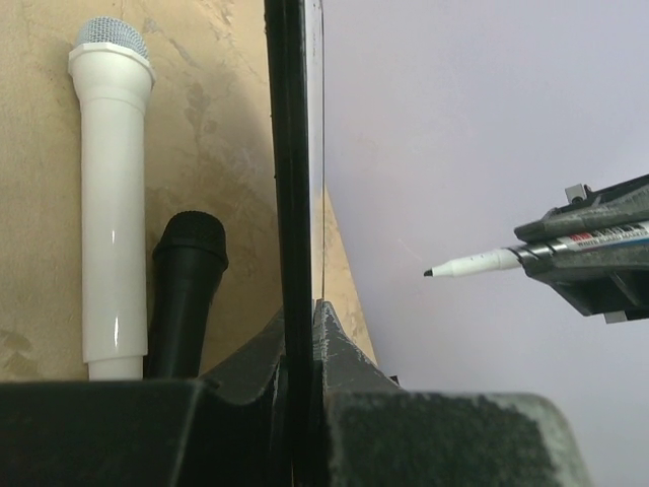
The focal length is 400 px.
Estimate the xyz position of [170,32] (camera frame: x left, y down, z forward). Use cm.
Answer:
(15.1, -20.2, 36.9)

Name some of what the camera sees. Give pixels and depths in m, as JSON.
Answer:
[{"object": "board", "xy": [456, 152], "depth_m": 0.609}, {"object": "white microphone", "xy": [113, 203], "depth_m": 0.222}, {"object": "black microphone", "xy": [185, 294], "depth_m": 0.247}]

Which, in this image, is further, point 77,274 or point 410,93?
point 410,93

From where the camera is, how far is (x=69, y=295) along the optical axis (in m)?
0.213

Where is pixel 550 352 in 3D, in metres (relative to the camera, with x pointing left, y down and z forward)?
(-0.322, 0.155, 0.575)

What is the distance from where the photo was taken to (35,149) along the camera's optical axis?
22.0cm

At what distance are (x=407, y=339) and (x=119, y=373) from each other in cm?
51.8

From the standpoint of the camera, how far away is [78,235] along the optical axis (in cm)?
22.8

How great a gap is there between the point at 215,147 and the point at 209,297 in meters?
0.182

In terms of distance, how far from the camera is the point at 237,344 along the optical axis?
33.0cm

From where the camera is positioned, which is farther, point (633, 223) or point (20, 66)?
point (20, 66)

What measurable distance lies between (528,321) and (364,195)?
320 millimetres

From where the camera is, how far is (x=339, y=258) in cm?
60.8

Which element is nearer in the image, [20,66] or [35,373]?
[35,373]

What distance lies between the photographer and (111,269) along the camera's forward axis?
8.38 inches

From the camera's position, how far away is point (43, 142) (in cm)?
22.5

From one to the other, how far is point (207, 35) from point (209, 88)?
0.077m

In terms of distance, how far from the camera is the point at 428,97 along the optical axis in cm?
62.0
